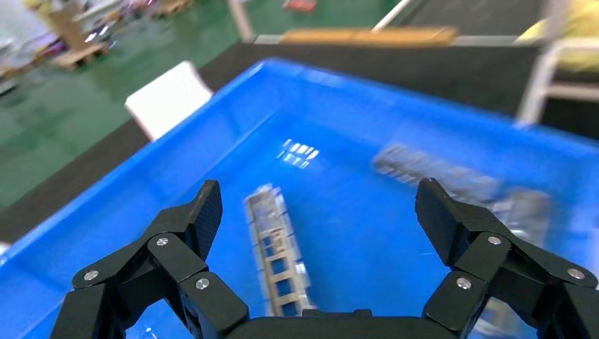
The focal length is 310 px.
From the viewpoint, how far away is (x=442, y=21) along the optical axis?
1.185m

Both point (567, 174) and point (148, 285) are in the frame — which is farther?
point (567, 174)

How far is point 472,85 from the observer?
0.436m

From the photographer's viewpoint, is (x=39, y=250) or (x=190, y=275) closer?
(x=190, y=275)

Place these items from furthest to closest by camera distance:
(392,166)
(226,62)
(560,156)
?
(226,62)
(392,166)
(560,156)

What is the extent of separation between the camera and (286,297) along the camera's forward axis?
0.837 ft

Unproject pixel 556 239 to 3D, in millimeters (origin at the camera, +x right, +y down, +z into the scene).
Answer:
(181, 47, 215)

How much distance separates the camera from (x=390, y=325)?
72 mm

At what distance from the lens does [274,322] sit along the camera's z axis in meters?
0.073

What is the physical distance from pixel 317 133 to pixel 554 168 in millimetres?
237

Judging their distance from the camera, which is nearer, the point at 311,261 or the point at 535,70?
the point at 311,261

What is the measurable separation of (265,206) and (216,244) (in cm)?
6.2

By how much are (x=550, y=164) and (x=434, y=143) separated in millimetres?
93

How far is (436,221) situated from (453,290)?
5.7 centimetres

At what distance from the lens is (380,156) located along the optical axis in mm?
345

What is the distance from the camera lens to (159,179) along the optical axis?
327 mm

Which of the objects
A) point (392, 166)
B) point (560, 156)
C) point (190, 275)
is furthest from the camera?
point (392, 166)

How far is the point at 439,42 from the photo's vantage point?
0.532 metres

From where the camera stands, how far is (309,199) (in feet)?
1.073

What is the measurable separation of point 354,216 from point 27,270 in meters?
0.293

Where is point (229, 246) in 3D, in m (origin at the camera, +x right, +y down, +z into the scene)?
(-0.070, 0.073, 0.303)

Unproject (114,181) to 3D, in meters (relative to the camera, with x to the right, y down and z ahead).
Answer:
(-0.176, 0.008, 0.290)

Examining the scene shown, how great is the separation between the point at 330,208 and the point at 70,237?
244 millimetres
